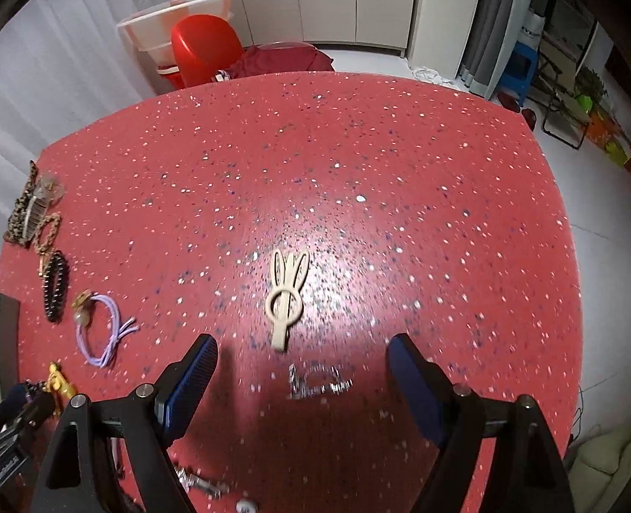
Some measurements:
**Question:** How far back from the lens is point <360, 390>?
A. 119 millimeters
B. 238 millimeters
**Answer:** A. 119 millimeters

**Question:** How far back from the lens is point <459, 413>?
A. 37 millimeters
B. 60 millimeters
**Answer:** B. 60 millimeters

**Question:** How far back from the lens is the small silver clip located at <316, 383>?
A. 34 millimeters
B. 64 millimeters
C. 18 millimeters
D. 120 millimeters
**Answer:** D. 120 millimeters

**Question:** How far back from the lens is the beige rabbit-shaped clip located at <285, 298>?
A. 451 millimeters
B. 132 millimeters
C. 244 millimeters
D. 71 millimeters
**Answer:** B. 132 millimeters

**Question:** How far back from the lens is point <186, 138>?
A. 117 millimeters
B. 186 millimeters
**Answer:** B. 186 millimeters

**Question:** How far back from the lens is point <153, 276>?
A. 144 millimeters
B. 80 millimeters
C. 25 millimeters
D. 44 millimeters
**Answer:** A. 144 millimeters

